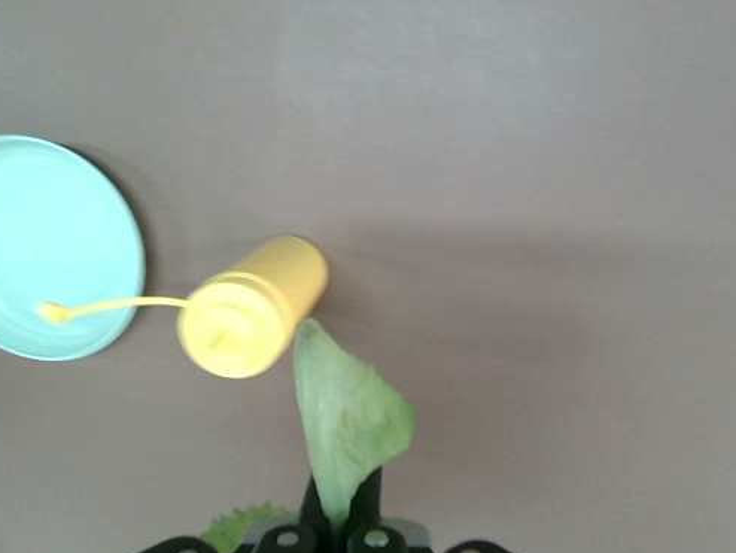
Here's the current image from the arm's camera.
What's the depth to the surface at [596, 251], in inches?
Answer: 18.5 inches or so.
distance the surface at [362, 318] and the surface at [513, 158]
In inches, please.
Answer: That's roughly 7.3 inches.
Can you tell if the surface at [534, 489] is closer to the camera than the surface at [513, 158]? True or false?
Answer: false
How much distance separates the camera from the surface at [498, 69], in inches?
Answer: I'd estimate 17.6 inches.
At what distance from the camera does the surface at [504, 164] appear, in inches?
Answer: Its depth is about 18.2 inches.
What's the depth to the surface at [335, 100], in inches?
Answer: The camera is 18.4 inches from the surface at [335, 100].
